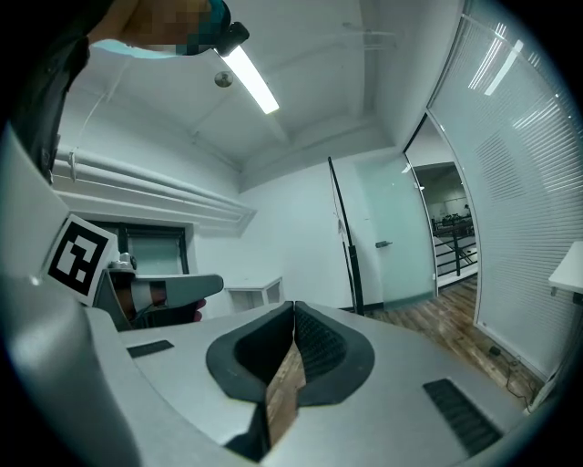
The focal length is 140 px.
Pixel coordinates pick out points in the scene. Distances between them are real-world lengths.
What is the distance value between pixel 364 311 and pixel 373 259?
0.855 meters

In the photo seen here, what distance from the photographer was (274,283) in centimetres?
212.2

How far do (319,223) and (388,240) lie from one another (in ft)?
3.597

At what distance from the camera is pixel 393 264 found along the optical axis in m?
1.763

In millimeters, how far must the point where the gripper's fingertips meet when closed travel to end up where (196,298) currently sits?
107

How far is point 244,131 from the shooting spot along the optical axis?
212.7cm

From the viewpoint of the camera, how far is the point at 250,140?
2364 mm

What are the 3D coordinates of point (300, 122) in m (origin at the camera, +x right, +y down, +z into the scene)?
(0.137, -2.155, 2.233)

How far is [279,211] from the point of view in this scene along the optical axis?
2460 millimetres

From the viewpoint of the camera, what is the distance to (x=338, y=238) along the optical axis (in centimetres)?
207.8

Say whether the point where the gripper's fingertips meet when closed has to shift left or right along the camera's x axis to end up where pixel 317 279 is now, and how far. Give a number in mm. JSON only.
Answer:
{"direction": "right", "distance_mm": 405}

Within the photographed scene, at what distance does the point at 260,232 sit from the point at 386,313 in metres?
2.540

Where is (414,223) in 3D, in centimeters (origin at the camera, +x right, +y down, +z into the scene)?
(182.1, -16.9, 166.1)

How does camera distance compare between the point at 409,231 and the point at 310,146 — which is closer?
the point at 409,231

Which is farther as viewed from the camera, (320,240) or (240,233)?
(240,233)

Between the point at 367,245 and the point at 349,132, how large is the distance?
211.2cm

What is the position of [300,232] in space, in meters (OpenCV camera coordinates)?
(0.119, -0.036, 2.301)

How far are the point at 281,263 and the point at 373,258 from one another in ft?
4.906

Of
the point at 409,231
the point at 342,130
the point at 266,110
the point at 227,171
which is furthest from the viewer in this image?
the point at 227,171

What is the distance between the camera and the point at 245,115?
5.890 ft

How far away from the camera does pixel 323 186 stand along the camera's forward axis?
2.201 m

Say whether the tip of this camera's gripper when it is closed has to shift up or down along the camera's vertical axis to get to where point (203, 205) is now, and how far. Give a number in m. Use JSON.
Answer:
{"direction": "up", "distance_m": 0.487}

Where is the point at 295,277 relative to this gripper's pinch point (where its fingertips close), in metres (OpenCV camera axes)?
(0.050, 0.692, 2.194)

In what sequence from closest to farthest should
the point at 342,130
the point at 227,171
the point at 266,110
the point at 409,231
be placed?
the point at 266,110 → the point at 409,231 → the point at 342,130 → the point at 227,171

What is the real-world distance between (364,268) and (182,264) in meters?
2.799

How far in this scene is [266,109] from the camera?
1313 mm

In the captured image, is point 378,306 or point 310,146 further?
point 310,146
